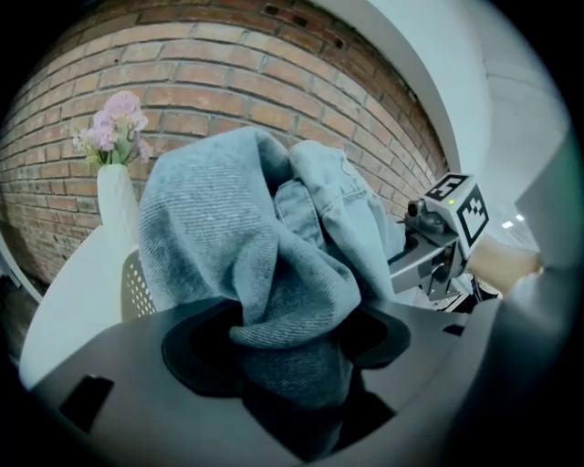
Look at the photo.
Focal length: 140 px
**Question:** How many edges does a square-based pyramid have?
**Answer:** Eight

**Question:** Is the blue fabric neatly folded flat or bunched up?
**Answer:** Bunched up

**Question:** Say the depth of the surface at (341,122). Answer in inches. Round it. Digits only.
**Answer:** 12

**Question:** Assess if the spot seen at (229,229) is at a larger distance from the camera than the surface at (411,198).
**Answer:** no

**Question:** The surface at (213,273) is how far from the camera, in inches? Round it. Digits only.
**Answer:** 3

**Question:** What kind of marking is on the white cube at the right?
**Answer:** It has black-and-white square patterns, like printed fiducial tags.

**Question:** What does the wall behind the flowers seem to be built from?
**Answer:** Brick

**Question:** what depth is the surface at (257,265) at
Answer in inches. Round it. Digits only.
**Answer:** 3

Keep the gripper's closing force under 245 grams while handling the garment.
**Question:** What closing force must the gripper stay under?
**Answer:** 245 grams

